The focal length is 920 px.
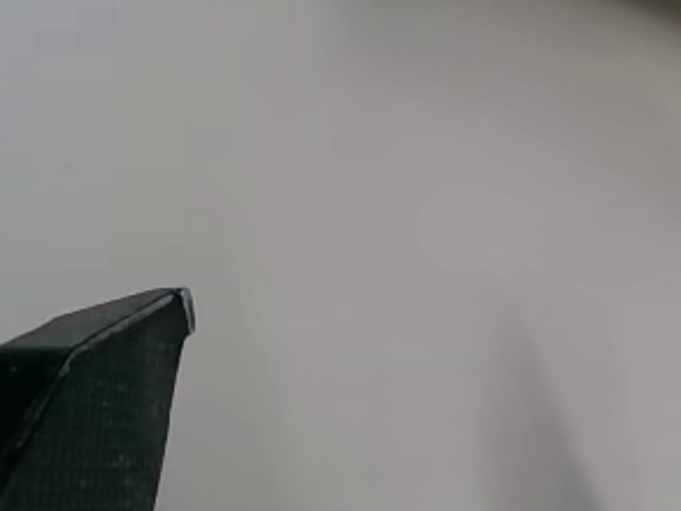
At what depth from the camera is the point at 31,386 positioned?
0.074m

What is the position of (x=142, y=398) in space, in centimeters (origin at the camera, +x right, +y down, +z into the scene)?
(-1.9, 1.4, 9.1)

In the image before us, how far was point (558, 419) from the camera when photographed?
169mm

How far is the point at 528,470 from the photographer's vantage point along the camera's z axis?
0.163m

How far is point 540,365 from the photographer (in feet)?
0.583

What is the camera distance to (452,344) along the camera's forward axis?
18.3 cm

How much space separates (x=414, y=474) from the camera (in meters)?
0.165

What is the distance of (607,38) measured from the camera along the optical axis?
0.785 feet

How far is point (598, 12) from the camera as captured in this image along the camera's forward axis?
24.5cm

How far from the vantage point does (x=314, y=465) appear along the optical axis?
0.168 m
